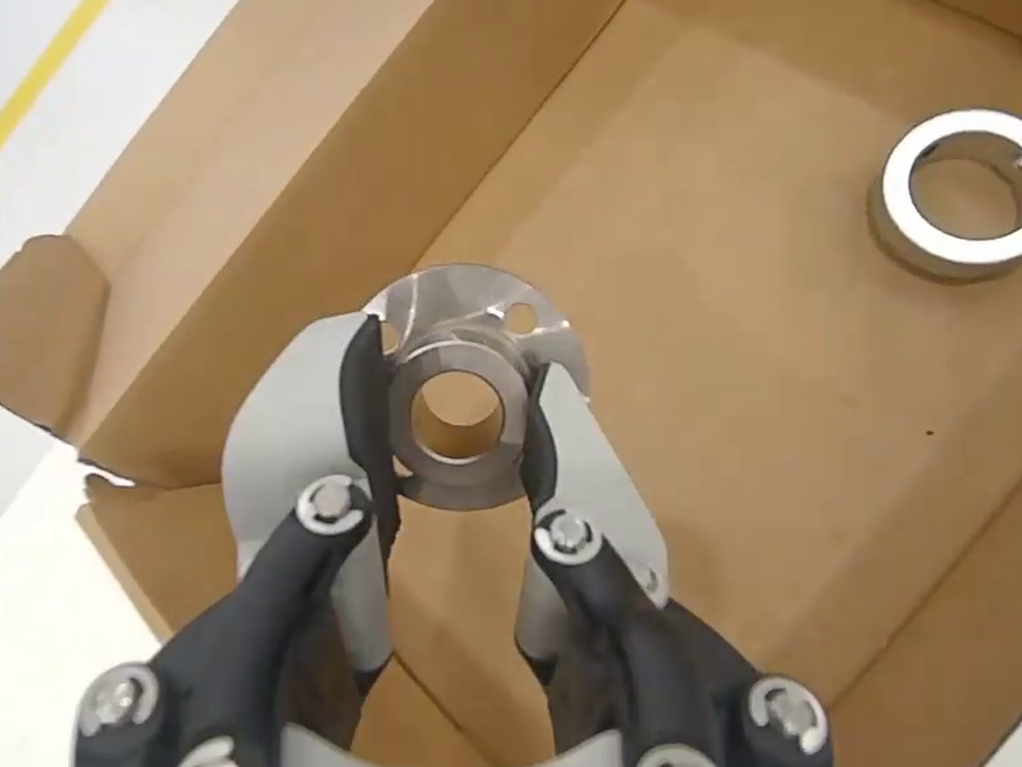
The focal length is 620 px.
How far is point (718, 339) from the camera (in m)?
0.204
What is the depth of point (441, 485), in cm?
13.7
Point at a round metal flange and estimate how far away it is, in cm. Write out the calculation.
Location: (1017, 148)
Endpoints: (933, 277), (1011, 114)
Size in pixels = √((1011 - 933)² + (277 - 114)²) = 181 px
Real size ≈ 5.3 cm
Depth = focal length · real size / size in pixels = 620 · 5.3 / 181 = 18.2 cm
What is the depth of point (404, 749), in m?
0.185
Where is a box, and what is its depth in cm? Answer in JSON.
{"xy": [616, 17], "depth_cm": 24.2}
